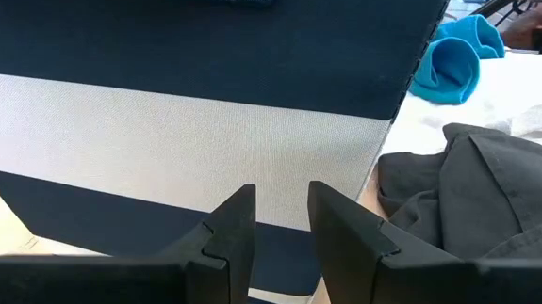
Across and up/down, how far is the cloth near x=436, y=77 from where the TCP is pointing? Right 21.1 centimeters, up 0.4 centimeters.
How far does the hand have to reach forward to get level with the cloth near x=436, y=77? About 28.6 centimeters.
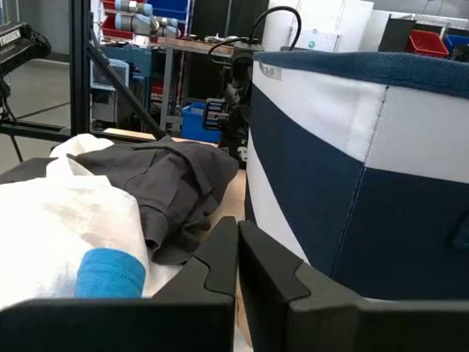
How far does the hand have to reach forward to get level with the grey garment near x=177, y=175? About 32.9 centimeters.
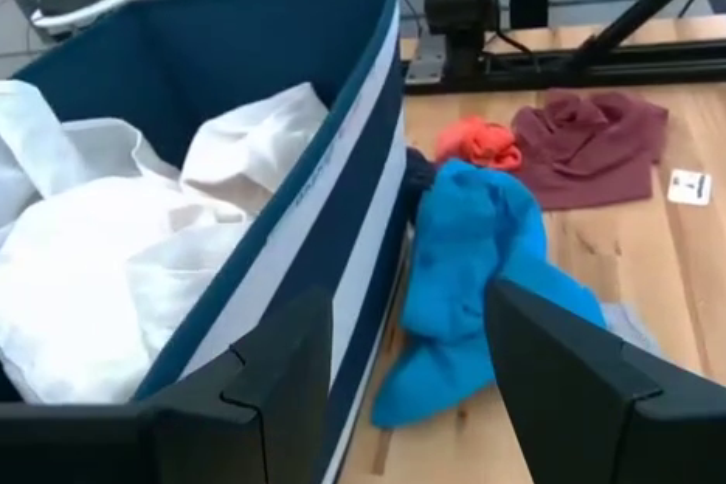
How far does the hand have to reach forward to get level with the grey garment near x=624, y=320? About 26.3 centimeters.
